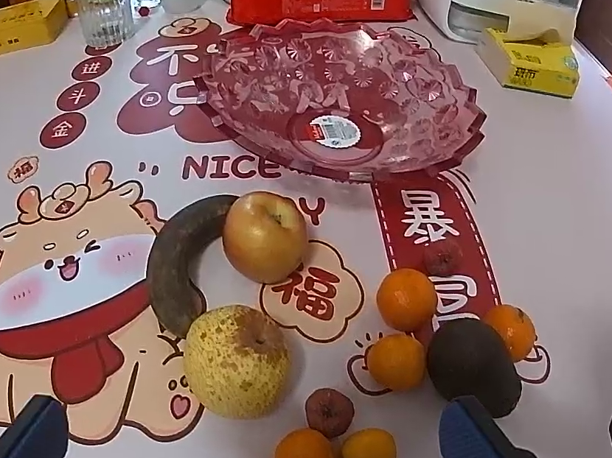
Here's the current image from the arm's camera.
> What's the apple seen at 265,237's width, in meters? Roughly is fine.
0.06 meters
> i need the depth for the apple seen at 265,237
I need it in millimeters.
308 millimeters
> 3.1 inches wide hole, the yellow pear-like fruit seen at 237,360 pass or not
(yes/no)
yes
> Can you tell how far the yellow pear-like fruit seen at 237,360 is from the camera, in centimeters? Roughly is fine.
25 centimeters
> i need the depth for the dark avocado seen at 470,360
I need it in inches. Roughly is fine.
10 inches
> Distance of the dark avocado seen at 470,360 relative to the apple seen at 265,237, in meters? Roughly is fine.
0.16 meters
